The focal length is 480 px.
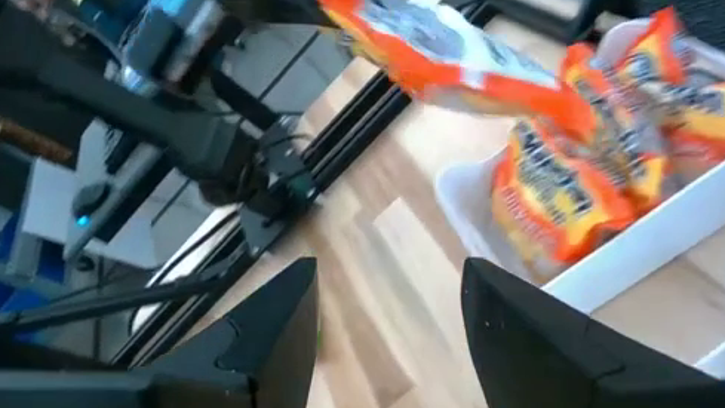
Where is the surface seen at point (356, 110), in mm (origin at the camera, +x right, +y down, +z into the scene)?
(-9, -128, 655)

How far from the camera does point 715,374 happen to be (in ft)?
0.88

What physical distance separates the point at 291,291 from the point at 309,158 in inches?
22.93

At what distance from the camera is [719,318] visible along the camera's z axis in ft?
1.00

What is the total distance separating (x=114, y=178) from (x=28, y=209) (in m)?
1.85

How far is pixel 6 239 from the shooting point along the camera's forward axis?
2.54 m

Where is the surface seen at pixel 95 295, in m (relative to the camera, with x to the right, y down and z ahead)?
(-0.357, 0.123, 0.623)

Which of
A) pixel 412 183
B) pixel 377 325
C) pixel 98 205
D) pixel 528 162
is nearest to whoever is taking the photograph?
pixel 528 162

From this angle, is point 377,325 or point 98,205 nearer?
point 377,325

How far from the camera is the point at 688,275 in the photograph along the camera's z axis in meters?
0.33

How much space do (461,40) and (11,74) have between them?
463 millimetres

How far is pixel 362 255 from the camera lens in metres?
0.54

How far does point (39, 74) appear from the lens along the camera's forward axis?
46.3 cm

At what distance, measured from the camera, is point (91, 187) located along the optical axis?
101.1 cm

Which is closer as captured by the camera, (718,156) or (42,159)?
(718,156)

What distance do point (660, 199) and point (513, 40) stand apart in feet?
1.01

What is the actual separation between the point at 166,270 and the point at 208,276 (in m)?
0.16

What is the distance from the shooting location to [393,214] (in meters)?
0.53

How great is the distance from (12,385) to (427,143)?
0.54 m

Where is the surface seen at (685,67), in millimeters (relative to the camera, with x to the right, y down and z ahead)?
(205, -87, 308)

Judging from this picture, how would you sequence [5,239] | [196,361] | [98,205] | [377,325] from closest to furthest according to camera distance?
[196,361]
[377,325]
[98,205]
[5,239]

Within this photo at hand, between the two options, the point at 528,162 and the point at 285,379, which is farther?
the point at 528,162

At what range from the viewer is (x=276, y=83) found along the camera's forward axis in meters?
2.63
